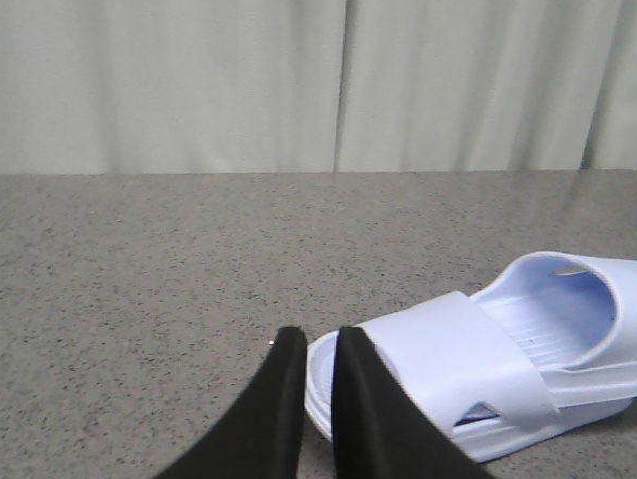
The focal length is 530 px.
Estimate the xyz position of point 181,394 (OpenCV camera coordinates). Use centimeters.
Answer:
(-8.1, 9.1, 32.2)

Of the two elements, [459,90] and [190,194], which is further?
[459,90]

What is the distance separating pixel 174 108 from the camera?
22.13 inches

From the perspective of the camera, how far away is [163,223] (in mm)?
491

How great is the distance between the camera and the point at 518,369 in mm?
288

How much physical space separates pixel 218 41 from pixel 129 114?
120 millimetres

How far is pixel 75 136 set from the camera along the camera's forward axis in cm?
54.2

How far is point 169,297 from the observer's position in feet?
1.31

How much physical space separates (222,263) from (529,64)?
18.69 inches

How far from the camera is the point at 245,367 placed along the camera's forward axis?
0.35m

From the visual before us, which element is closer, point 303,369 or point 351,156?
point 303,369

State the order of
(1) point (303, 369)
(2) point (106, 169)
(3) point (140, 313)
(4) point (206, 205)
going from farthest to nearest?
(2) point (106, 169) → (4) point (206, 205) → (3) point (140, 313) → (1) point (303, 369)

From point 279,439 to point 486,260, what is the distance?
467 mm

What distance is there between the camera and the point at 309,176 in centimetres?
63.2

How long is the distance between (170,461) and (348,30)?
463 mm

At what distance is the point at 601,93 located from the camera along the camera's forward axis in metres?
0.75

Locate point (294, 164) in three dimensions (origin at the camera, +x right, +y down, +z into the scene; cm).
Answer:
(-2.9, -9.0, 63.5)

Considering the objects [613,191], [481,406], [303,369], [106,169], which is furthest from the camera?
[613,191]

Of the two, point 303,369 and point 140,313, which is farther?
point 140,313

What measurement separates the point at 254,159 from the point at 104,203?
17.8 cm

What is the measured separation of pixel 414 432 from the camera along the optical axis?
76mm

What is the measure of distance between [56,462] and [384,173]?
494 mm

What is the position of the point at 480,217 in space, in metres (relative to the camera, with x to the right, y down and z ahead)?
(0.182, -0.025, 0.596)
